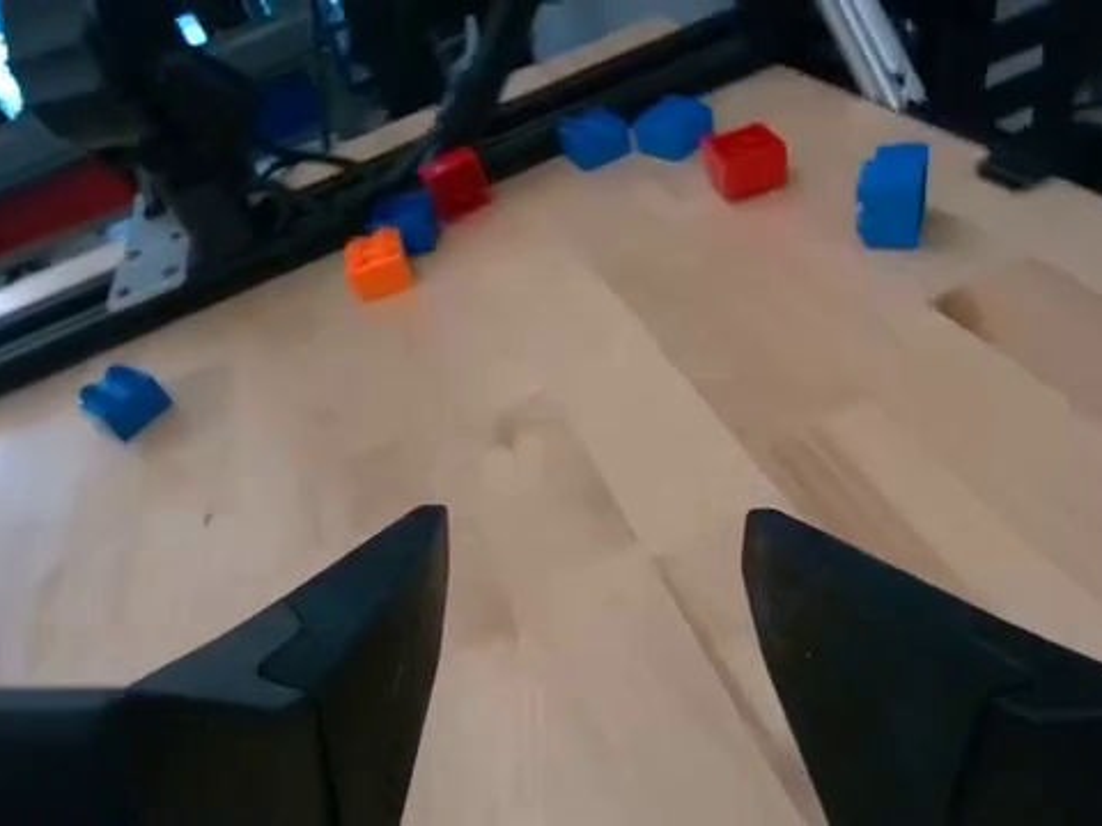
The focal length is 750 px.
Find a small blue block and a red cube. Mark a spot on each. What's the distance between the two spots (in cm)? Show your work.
Small blue block: pixel (122, 400), depth ≈ 36.4 cm
Red cube: pixel (744, 152), depth ≈ 35.4 cm
Gap across the image ≈ 32.5 cm
Depth gap = 36.4 - 35.4 = 1.0 cm
Distance = sqrt(gap across the image^2 + depth gap^2) = sqrt(32.5^2 + 1.0^2) = 32.5 cm
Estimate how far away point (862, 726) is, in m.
0.077
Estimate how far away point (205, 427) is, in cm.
35.9
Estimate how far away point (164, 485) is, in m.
0.335
